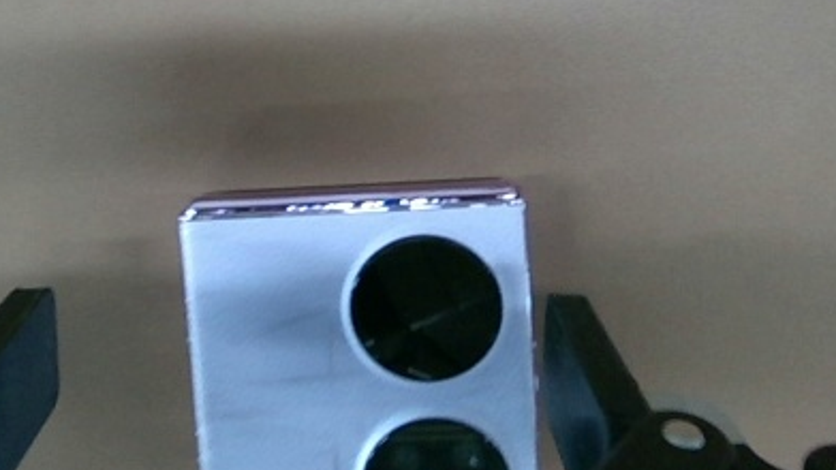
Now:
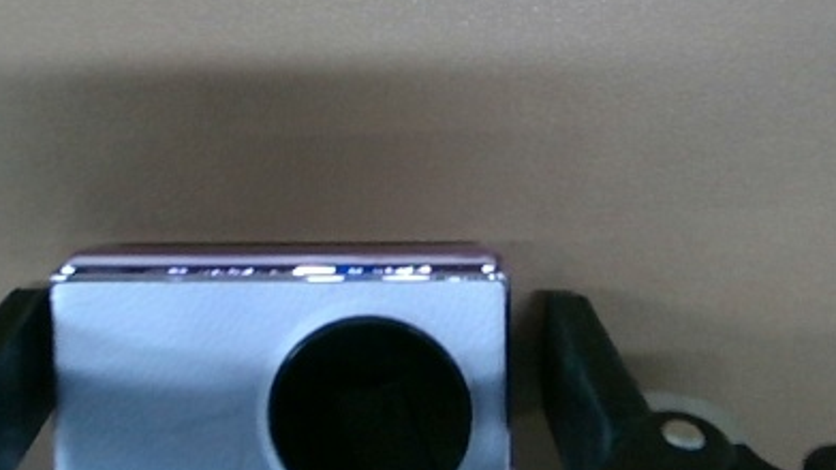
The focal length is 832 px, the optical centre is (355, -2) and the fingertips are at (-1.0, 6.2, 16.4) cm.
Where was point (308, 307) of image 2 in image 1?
[375, 231]
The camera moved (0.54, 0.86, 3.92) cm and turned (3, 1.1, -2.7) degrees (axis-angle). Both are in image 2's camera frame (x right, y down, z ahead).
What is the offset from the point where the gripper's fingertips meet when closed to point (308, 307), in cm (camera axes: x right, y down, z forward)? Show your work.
In image 1: (375, 231)
Lens distortion: small
Without the rotation = (375, 231) rotated by (-3, -1.1, 2.7) degrees = (347, 279)
Shift in x = 347 - 308 = 39 px
Pixels from centre = 347 - 355 = -8 px
Depth = (focal length * move right - pixels from centre * move ahead) / shift = (832 * 0.54 - (-8) * 3.92) / 39 = (449.28 - (-31.36)) / 39 = 480.64 / 39 = 12.3 cm
Right of the camera = (x - centre x) * depth / focal length = (308 - 355) * 12.3 / 832 = -0.7 cm
Down from the camera = (y - centre y) * depth / focal length = (307 - (-2)) * 12.3 / 832 = 4.6 cm
Offset = (right, down, depth) - fingertips = (-0.7, 4.6, 12.3) - (-1.0, 6.2, 16.4) = (0.3, -1.6, -4.1) cm
Between the fingers? no
